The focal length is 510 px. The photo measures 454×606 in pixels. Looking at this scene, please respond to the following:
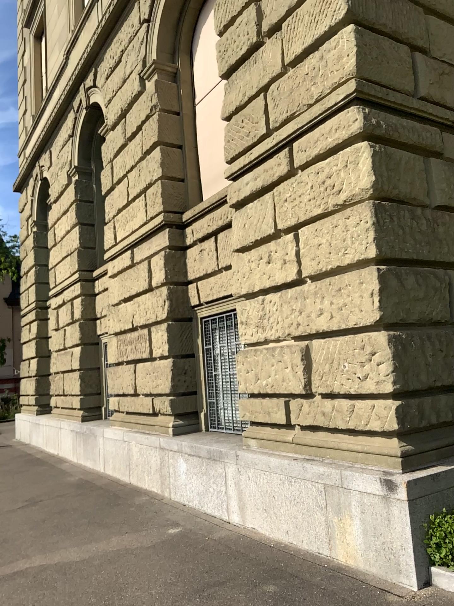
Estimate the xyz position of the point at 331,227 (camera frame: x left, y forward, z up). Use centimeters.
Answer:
(-87, 418, 57)

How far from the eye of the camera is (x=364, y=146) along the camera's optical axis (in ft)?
13.3

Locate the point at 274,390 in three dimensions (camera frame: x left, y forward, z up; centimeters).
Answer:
(-45, 471, -87)

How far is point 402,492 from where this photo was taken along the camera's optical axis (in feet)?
11.1

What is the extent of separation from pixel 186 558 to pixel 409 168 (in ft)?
12.2

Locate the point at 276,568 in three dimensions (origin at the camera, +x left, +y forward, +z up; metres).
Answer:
(-0.37, 3.66, -1.96)

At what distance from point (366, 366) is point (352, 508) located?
3.42ft

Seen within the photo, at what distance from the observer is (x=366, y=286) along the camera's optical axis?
389 cm

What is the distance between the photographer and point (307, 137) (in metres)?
4.56

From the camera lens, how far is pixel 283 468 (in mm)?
4316

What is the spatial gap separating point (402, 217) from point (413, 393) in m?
1.42

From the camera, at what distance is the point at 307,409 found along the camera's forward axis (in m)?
4.35

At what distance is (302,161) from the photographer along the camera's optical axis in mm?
4551

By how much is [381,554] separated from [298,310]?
197 centimetres

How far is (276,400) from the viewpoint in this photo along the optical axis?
468 centimetres

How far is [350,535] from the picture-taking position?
371cm
